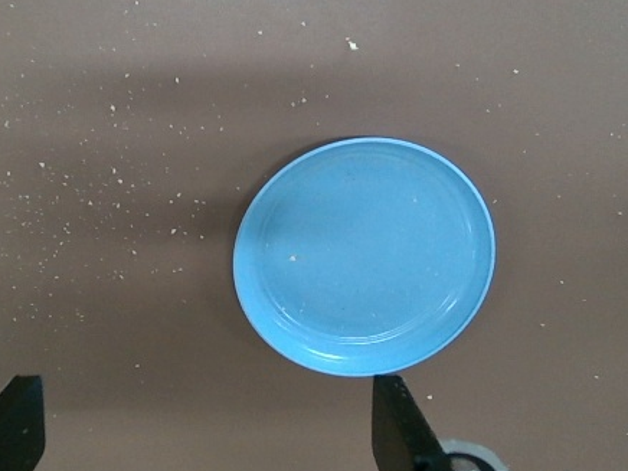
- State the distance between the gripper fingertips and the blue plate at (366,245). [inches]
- Approximately 11.4 inches.
